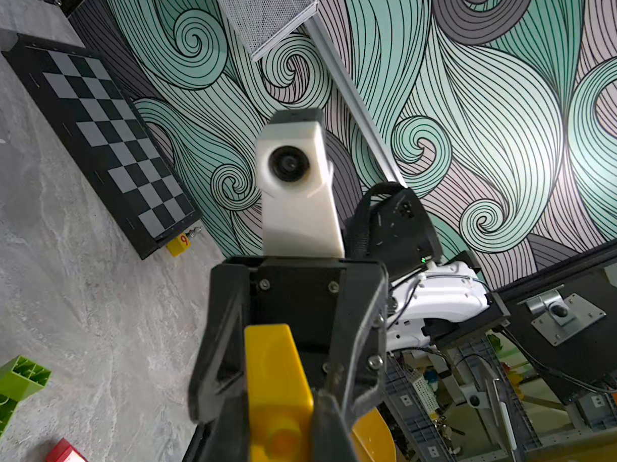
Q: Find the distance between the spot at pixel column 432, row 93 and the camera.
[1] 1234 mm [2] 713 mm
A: 2
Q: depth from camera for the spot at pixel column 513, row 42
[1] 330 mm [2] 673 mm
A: 2
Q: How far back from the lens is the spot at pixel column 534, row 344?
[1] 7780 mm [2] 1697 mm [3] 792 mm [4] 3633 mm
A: 3
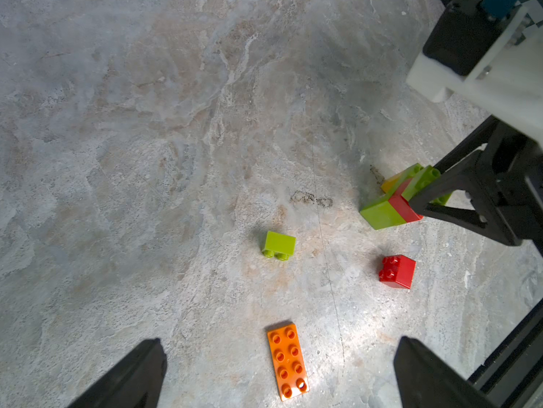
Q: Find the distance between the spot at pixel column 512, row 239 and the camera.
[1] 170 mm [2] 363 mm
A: 1
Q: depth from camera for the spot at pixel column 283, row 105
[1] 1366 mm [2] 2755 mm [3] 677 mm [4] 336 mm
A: 4
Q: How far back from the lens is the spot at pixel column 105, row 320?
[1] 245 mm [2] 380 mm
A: 1
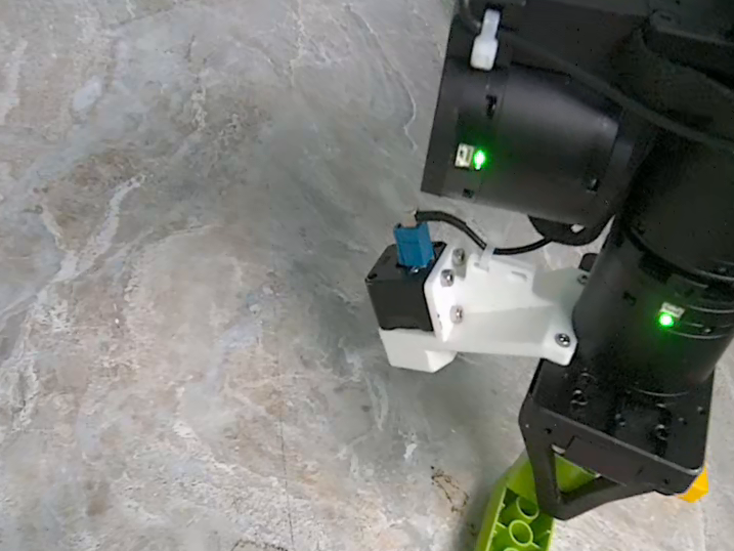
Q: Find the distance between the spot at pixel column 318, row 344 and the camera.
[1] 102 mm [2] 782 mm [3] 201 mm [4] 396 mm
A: 4
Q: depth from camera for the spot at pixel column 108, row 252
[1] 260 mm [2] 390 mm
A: 2
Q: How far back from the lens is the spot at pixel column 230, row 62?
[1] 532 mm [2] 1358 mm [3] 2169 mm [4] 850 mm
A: 1
